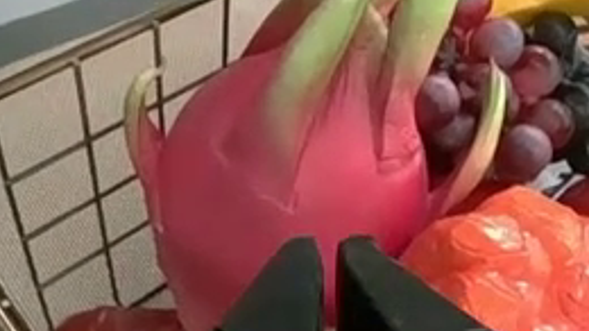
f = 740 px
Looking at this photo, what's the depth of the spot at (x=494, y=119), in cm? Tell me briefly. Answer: From the viewpoint of this photo, the spot at (x=494, y=119) is 21.3 cm away.
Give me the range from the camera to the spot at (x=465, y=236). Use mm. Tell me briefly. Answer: The camera is separated from the spot at (x=465, y=236) by 190 mm.
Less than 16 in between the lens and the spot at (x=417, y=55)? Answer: Yes
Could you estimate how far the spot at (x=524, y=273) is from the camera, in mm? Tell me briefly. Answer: Seen from the camera, the spot at (x=524, y=273) lies at a depth of 184 mm.
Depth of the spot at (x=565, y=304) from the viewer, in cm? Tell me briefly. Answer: The camera sees the spot at (x=565, y=304) at a depth of 18.0 cm.
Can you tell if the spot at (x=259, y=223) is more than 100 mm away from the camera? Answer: Yes
